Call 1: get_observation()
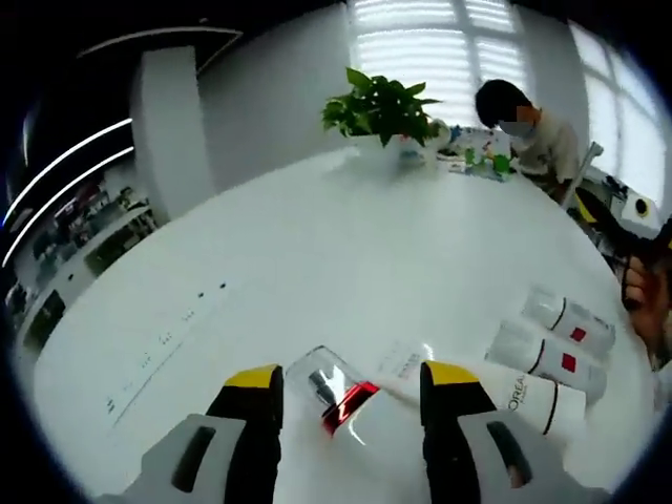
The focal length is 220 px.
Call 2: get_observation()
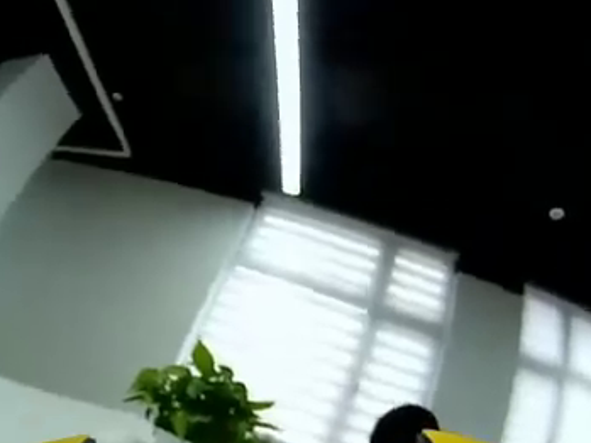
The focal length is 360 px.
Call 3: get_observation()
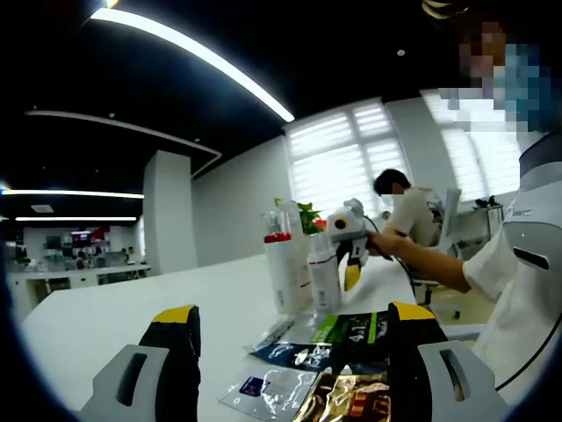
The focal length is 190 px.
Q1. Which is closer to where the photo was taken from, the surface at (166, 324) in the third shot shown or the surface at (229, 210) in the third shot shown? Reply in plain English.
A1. Between the surface at (166, 324) in the third shot shown and the surface at (229, 210) in the third shot shown, the one more in the foreground is the surface at (166, 324) in the third shot shown.

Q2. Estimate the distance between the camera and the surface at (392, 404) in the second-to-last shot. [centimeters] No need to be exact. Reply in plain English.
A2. The depth of the surface at (392, 404) in the second-to-last shot is 212 cm.

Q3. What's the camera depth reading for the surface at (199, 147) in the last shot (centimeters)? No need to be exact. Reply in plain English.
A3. The z-distance from the camera to the surface at (199, 147) in the last shot is 280 cm.

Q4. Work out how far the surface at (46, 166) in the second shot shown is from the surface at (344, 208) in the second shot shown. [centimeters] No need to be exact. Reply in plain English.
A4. The vector from the surface at (46, 166) in the second shot shown to the surface at (344, 208) in the second shot shown has a length of 318 cm.

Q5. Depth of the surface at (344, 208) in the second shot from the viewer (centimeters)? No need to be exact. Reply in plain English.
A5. Measured from the camera, the surface at (344, 208) in the second shot is 304 cm away.

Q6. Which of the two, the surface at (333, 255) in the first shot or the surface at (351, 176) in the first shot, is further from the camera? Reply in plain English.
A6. Seen from the camera, of the surface at (333, 255) in the first shot and the surface at (351, 176) in the first shot the further one is the surface at (351, 176) in the first shot.

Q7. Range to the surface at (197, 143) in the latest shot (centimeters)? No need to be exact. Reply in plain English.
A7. The depth of the surface at (197, 143) in the latest shot is 270 cm.

